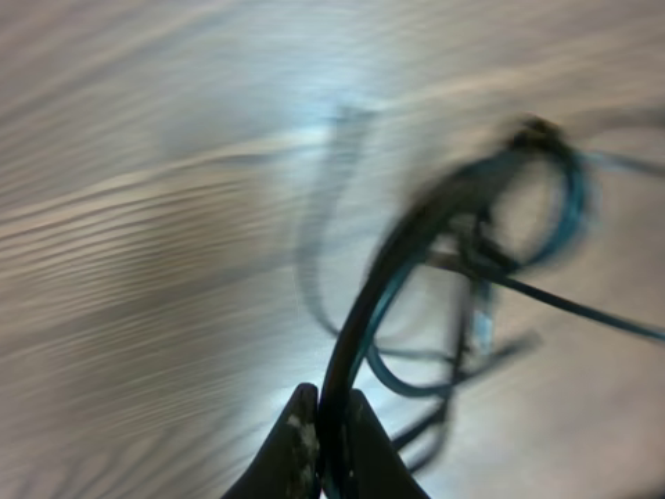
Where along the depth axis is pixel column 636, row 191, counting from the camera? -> 32.0 centimetres
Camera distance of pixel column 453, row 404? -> 32.9 centimetres
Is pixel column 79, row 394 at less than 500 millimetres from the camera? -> yes
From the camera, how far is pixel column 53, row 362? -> 28.2 centimetres
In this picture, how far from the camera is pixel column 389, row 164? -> 29.1 centimetres
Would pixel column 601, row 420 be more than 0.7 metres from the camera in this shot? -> no
